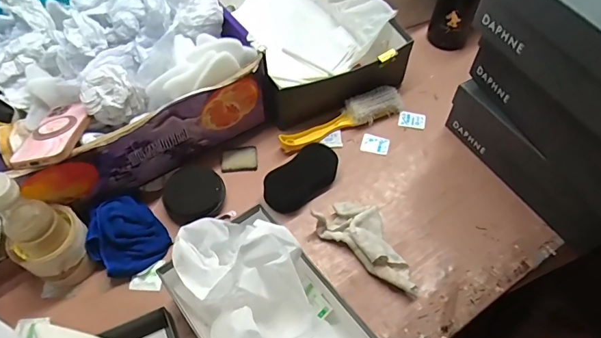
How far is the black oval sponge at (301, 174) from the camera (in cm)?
65.8
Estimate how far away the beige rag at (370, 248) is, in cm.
60.0
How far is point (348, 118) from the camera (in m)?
0.71
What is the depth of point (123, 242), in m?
0.57
